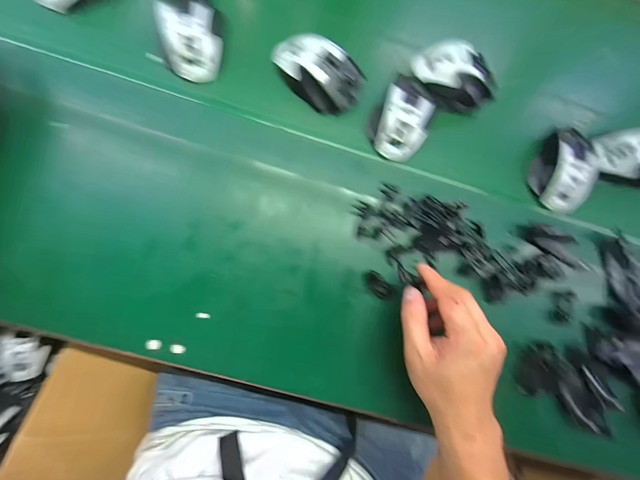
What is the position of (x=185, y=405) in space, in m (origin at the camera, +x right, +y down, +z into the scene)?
(-0.188, 0.232, 0.397)

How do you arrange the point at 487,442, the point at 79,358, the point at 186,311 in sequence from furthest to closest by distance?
the point at 79,358
the point at 186,311
the point at 487,442

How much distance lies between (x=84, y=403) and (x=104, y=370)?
0.148ft

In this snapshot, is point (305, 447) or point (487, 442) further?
point (305, 447)

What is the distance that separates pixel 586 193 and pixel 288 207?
1.239 ft

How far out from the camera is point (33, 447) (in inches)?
14.94

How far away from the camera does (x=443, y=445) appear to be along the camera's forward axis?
10.70 inches

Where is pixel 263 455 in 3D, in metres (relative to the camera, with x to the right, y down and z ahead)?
(-0.066, 0.250, 0.329)

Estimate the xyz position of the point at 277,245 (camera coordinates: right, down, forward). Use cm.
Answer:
(-5.1, 0.6, 33.9)

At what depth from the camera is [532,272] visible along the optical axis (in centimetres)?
35.2

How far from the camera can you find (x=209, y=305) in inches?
12.89

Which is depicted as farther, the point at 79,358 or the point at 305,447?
the point at 79,358

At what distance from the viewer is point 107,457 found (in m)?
0.406

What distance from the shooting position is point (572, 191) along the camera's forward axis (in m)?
0.366

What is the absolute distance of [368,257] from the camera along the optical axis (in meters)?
0.351

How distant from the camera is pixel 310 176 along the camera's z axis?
34.6 cm

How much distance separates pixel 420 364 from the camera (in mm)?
273

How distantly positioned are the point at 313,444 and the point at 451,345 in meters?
0.228

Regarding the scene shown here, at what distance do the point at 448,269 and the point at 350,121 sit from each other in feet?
0.753

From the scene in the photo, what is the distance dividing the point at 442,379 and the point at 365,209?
19.8 cm

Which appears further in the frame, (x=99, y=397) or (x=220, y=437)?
(x=99, y=397)

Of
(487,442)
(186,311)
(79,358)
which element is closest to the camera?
(487,442)

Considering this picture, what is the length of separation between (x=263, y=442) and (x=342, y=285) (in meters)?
0.212
